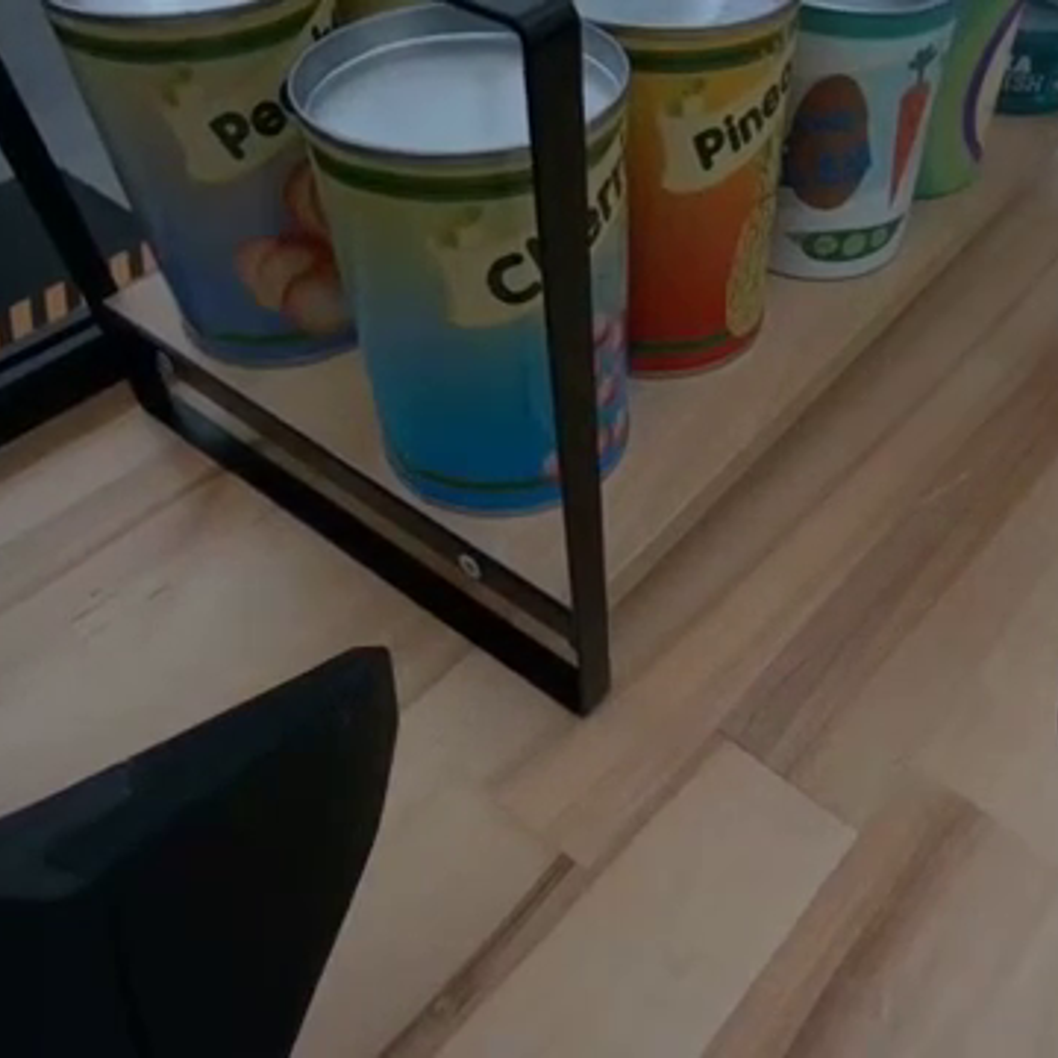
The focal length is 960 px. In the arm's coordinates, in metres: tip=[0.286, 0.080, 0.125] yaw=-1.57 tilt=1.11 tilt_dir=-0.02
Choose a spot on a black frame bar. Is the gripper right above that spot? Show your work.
Black frame bar: at (559, 324)
Going straight down, the gripper lands at: (674, 1053)
Offset right in the picture ≈ -0.028 m
Offset up in the picture ≈ 0.077 m
Picture right, in the arm's axes = (cos(yaw), sin(yaw)) = (cos(-1.57), sin(-1.57)) = (0.001, -1.000)
Picture up, in the arm's axes = (-sin(yaw), cos(yaw)) = (1.000, 0.001)
Move = offset right × picture right + offset up × picture up = -0.028 × (0.001, -1.000) + 0.077 × (1.000, 0.001) = (0.077, 0.028) m
New position = tip + move = (0.286, 0.080) + (0.077, 0.028) = (0.363, 0.108) m
Distance to move = √(0.077² + 0.028²) = 0.082 m
Lined up (within 0.02 m)? 0.082 ≥ 0.02, so no
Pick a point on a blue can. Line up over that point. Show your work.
Blue can: at (465, 239)
Going straight down, the gripper lands at: (674, 1053)
Offset right in the picture ≈ -0.048 m
Offset up in the picture ≈ 0.106 m
Picture right, in the arm's axes = (cos(yaw), sin(yaw)) = (cos(-1.57), sin(-1.57)) = (0.001, -1.000)
Picture up, in the arm's axes = (-sin(yaw), cos(yaw)) = (1.000, 0.001)
Move = offset right × picture right + offset up × picture up = -0.048 × (0.001, -1.000) + 0.106 × (1.000, 0.001) = (0.106, 0.048) m
New position = tip + move = (0.286, 0.080) + (0.106, 0.048) = (0.392, 0.128) m
Distance to move = √(0.106² + 0.048²) = 0.116 m
Lined up already (within 0.02 m)? 0.116 ≥ 0.02, so no
